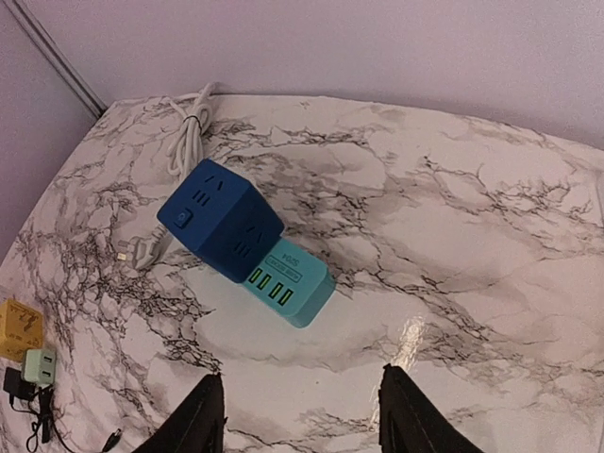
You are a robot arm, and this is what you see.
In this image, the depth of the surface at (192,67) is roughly 0.437 m.
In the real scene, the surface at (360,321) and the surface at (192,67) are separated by 0.423 m, point to point.
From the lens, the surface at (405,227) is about 0.259 m away.
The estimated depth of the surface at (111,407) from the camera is 0.247 m.
